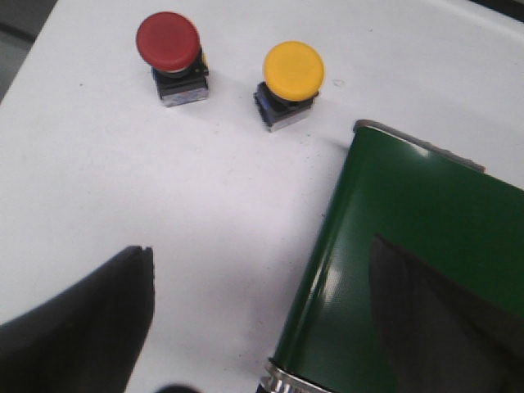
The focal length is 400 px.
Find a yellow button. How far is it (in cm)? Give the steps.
Position in the image: (293, 65)
Edges: (293, 41), (293, 101)
Size in the image = 101 - 41 = 60 px
True size ≈ 3.8 cm
Depth = focal length * true size / size in the image = 400 * 3.8 / 60 = 25.3 cm
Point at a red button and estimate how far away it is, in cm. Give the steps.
Position in the image: (168, 40)
Edges: (146, 19), (190, 63)
Size in the image = sqrt((190 - 146)^2 + (63 - 19)^2) = 62 px
True size ≈ 3.8 cm
Depth = focal length * true size / size in the image = 400 * 3.8 / 62 = 24.5 cm
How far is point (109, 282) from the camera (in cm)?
9.1
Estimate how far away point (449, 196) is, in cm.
24.6
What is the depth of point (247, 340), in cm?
28.8
